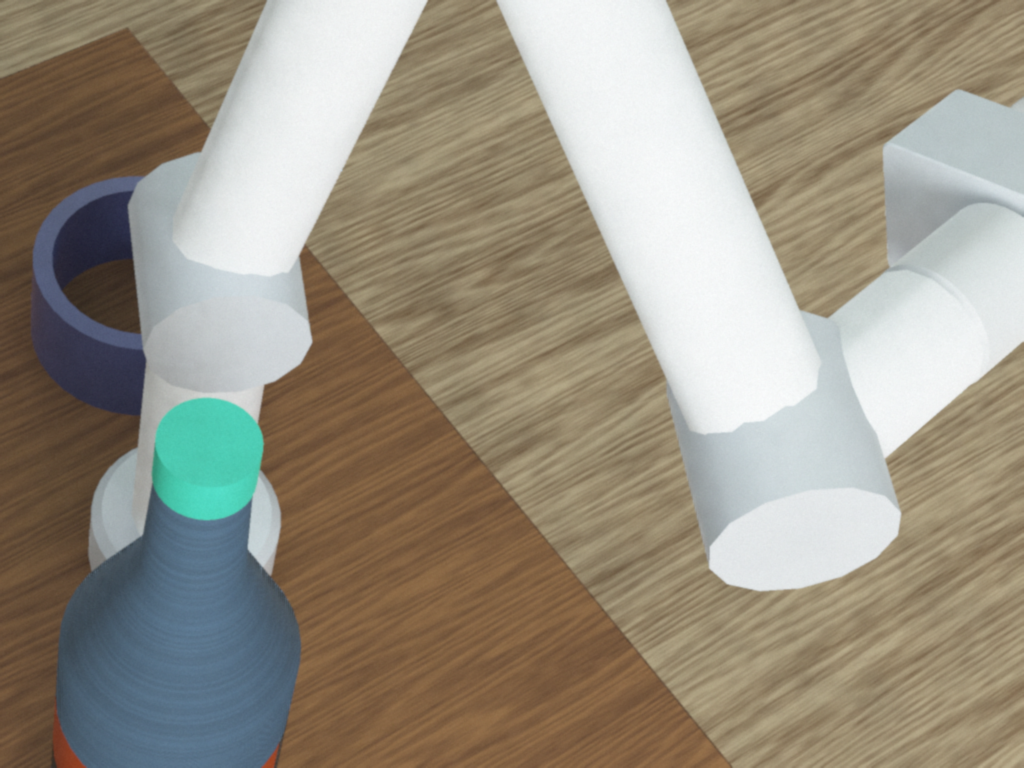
What distance is there between the spot at (131,408) and the bottle at (182,619)? (in feet)
Around 1.1 feet.
Compare the bottle at (182,619) with the spot at (131,408): which one is closer to the camera?
The bottle at (182,619) is closer.
How far does the spot at (442,207) sit from the spot at (857,188)? (in feet)
~1.3 feet
I'm trying to figure out if the spot at (366,707) or the spot at (857,188) is closer to the camera. Which?
Pretty sure it's the spot at (366,707).
How far does the camera sit from the spot at (652,362)? (in feet)
7.0 feet from the camera.
Based on this photo, what's the distance between the spot at (223,757) and the spot at (812,89)? (in feet)
It comes to 5.6 feet.
Work out how far the spot at (223,757) is from the camera's viewpoint. (in feet)
The camera is 2.5 feet from the spot at (223,757).
